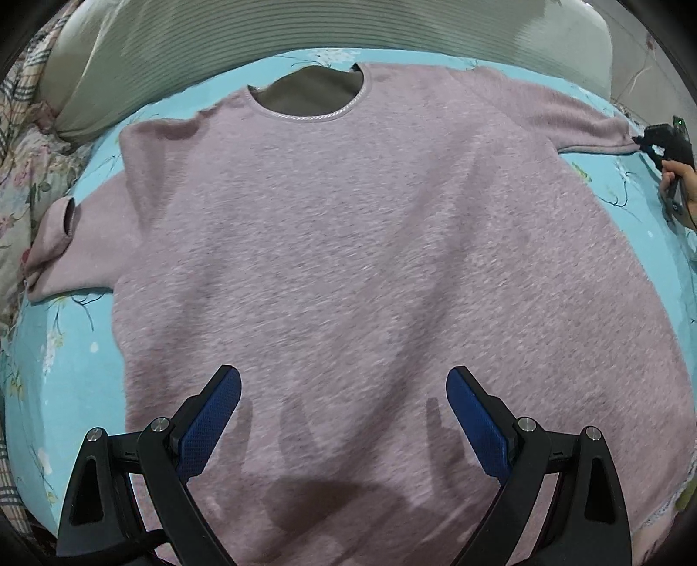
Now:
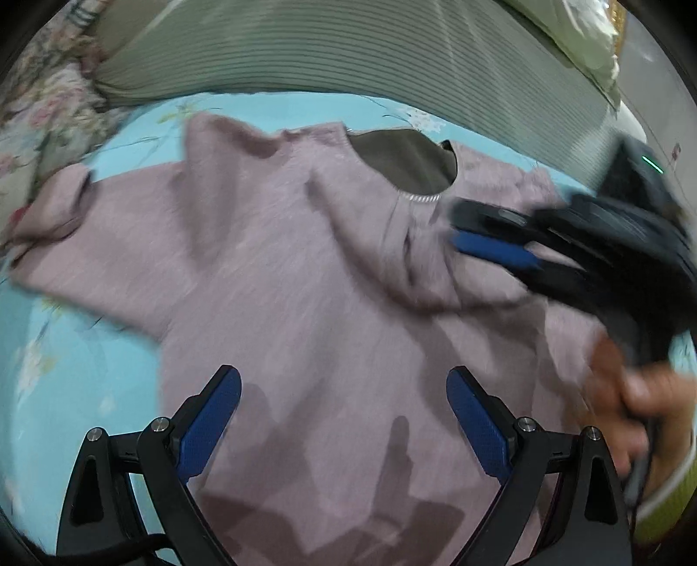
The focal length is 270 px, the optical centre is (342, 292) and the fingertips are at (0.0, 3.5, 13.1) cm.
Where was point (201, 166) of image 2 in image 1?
[132, 164]
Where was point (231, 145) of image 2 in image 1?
[155, 139]
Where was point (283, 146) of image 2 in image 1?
[202, 123]
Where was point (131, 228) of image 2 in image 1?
[104, 225]
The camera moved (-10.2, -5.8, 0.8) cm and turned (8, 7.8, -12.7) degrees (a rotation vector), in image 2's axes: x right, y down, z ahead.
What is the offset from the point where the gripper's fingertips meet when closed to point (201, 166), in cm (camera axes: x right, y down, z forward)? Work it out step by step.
Same point in image 1: (132, 164)
Lens distortion: too large to triangulate
Depth by eye ≈ 18.5 cm
Right of the camera ≈ -11.8 cm
Down from the camera ≈ -10.5 cm
From the fingertips = (right, down, depth) - fingertips = (-11.8, -10.5, 18.5) - (0.0, 3.5, 13.1) = (-11.8, -14.0, 5.4) cm
Between the fingers? no
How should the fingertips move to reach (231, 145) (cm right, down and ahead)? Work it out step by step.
Same point in image 1: (155, 139)
Lens distortion: too large to triangulate
Depth by eye ≈ 19.6 cm
Right of the camera ≈ -9.8 cm
Down from the camera ≈ -12.9 cm
From the fingertips = (right, down, depth) - fingertips = (-9.8, -12.9, 19.6) - (0.0, 3.5, 13.1) = (-9.8, -16.4, 6.5) cm
Between the fingers? no
